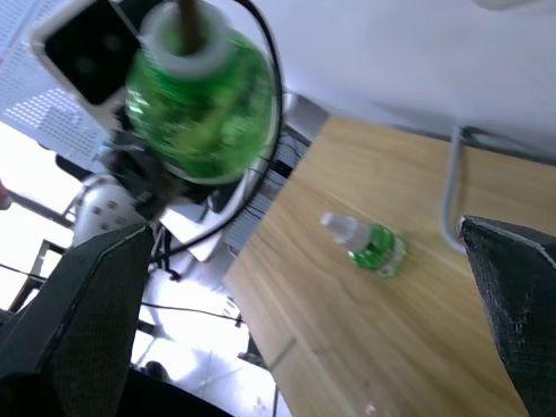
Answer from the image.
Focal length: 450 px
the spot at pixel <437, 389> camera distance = 328 mm
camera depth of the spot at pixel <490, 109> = 414 mm
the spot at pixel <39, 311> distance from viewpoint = 66 mm
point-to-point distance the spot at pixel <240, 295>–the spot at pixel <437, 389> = 366 mm
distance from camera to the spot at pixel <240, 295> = 652 mm
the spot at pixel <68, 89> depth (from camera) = 216 mm
